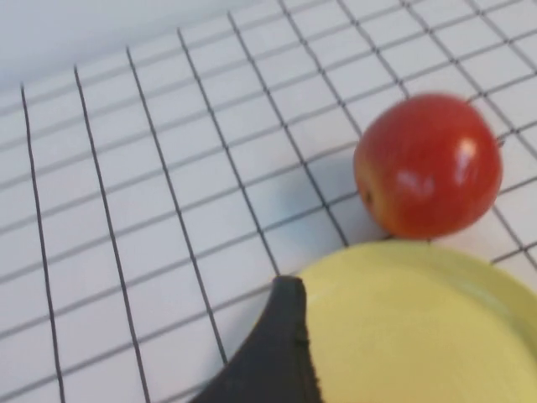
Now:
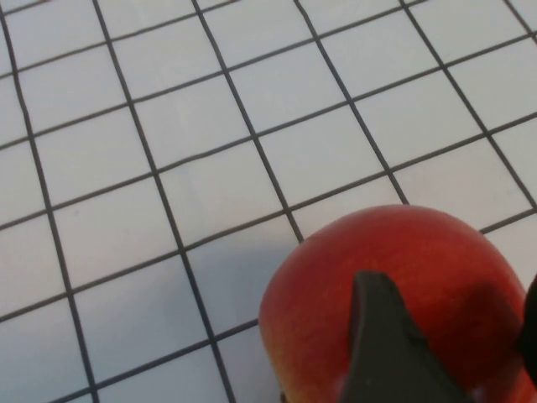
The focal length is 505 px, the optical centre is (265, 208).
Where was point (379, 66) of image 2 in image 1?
[415, 63]
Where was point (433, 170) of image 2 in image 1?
hidden
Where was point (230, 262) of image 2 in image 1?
[332, 166]
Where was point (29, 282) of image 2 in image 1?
[216, 182]
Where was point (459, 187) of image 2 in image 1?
hidden
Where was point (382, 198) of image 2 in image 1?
hidden
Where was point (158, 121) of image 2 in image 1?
[283, 99]
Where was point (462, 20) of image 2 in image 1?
[464, 37]
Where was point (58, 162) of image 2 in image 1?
[227, 122]
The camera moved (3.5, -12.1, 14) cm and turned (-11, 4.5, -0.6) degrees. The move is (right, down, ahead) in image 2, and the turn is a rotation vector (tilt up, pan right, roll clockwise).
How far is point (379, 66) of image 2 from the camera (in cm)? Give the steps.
Match in image 1: (415, 63)
Lens distortion: small
Corrected for the turn = (415, 63) rotated by (11, -4.5, 0.6) degrees = (385, -44)
Disparity in y = -44 − 66 = -110 px
Pixels from centre = -44 − 208 = -252 px
Depth = (focal length × move down − pixels from centre × move ahead) / disparity = (505 × (-12.1) − (-252) × 14) / (-110) = (-6110.5 − (-3528)) / (-110) = -2582.5 / (-110) = 23.5 cm
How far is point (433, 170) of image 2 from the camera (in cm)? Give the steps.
Match in image 1: hidden, so can't triangulate
Depth ≈ 21.7 cm
